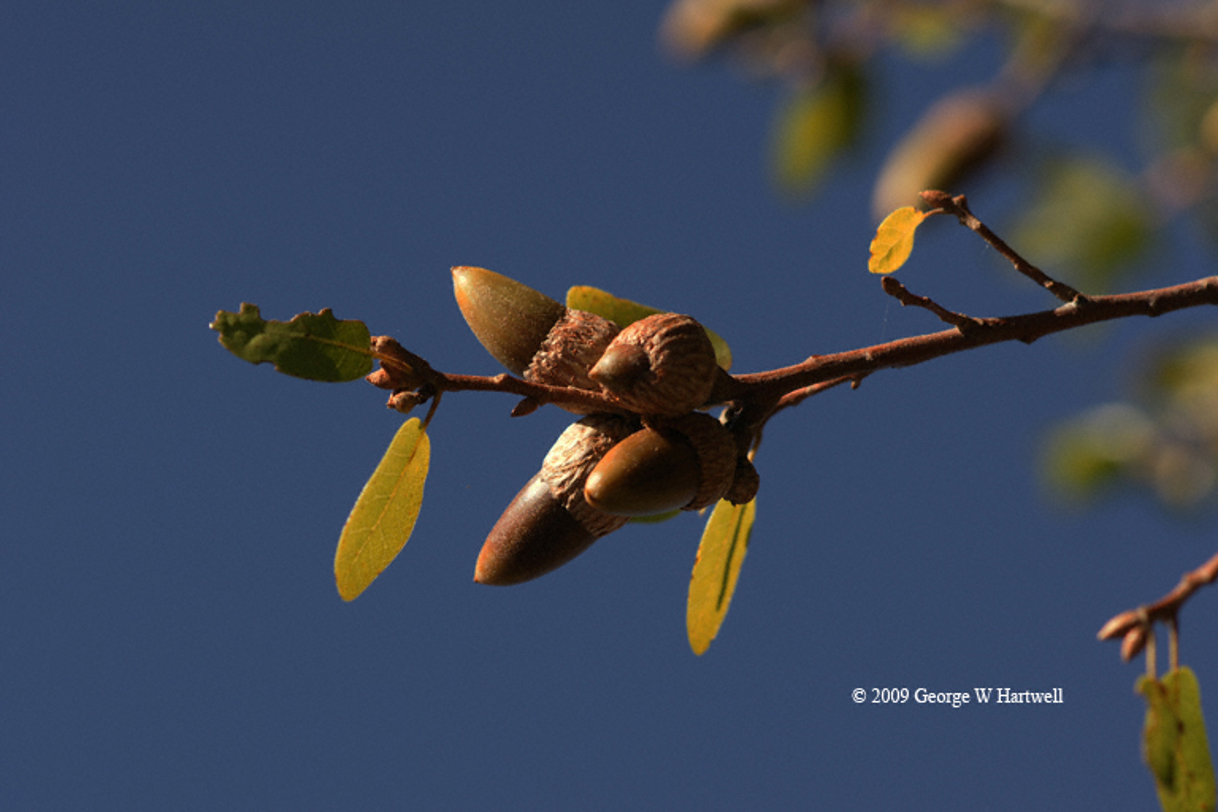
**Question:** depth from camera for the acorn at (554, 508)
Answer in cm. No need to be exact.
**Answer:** 24

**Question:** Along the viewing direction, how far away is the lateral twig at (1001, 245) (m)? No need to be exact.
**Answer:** 0.23

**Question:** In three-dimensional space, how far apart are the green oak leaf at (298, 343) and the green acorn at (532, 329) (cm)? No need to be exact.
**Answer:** 4

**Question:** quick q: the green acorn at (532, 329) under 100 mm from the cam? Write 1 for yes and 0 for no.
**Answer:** 0

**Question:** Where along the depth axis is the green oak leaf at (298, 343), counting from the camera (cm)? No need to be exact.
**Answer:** 22

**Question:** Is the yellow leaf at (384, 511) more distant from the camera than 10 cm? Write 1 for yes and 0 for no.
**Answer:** 1

